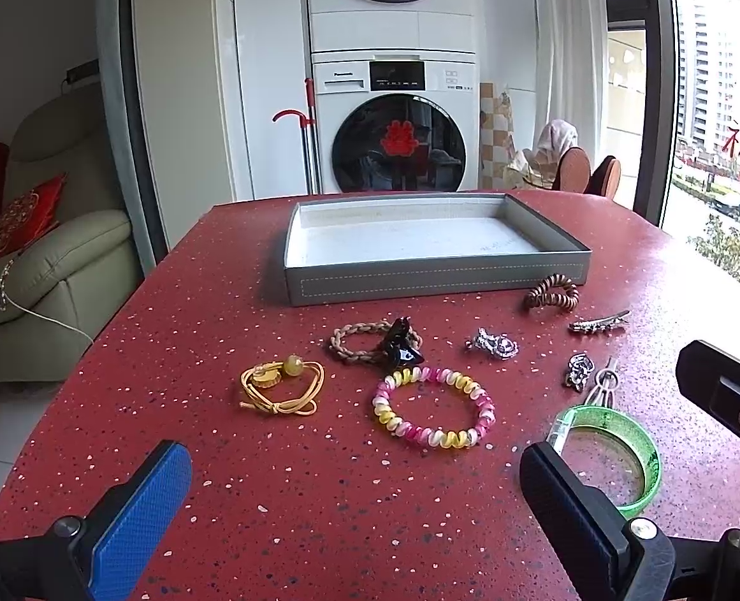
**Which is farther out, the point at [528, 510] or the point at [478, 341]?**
The point at [478, 341]

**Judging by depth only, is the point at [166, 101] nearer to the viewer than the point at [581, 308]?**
Nope

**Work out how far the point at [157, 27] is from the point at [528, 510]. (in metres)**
1.341 m

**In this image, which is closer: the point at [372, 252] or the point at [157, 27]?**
The point at [372, 252]

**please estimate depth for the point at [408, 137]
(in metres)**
1.363 m

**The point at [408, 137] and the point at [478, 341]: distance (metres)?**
1.268 m

